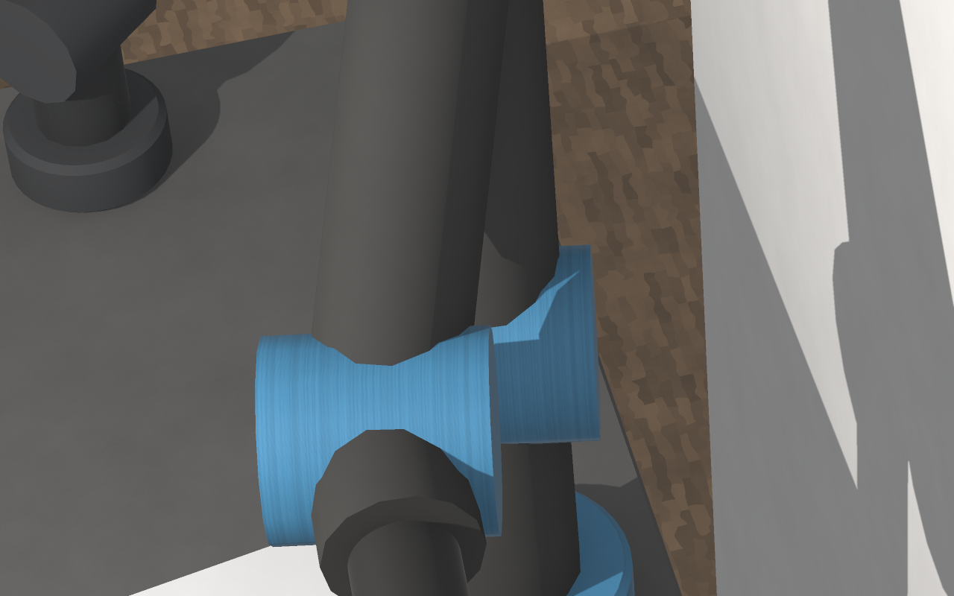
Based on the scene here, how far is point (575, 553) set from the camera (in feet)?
6.713

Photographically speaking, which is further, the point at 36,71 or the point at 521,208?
the point at 36,71

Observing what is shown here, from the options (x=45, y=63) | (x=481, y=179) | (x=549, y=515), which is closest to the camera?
(x=481, y=179)

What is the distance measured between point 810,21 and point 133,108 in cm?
39.5

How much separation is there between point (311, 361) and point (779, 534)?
80.6cm

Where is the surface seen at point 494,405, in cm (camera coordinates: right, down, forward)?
(0.7, 4.6, 181.7)

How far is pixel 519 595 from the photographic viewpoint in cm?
203.2

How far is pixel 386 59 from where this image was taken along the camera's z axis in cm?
179.8

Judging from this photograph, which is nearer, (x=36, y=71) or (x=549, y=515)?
(x=549, y=515)

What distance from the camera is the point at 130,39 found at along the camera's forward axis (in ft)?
11.354

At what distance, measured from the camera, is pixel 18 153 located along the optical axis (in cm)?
230.3

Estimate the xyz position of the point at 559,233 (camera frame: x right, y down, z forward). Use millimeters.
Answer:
(63, -49, 3267)

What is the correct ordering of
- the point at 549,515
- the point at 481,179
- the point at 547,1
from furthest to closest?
the point at 547,1 → the point at 549,515 → the point at 481,179

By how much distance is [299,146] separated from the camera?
7.679ft

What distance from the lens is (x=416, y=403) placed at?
5.825 ft

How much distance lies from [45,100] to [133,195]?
0.081 metres

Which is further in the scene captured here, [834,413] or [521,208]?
[834,413]

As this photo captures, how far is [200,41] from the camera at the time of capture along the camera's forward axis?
11.329 feet

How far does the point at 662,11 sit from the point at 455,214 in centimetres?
166.1

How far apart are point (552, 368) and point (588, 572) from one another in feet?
0.574

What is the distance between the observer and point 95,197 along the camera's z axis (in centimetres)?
230.2

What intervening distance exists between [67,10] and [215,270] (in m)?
0.161

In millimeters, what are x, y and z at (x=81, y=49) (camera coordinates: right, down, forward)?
(-205, -129, 2232)
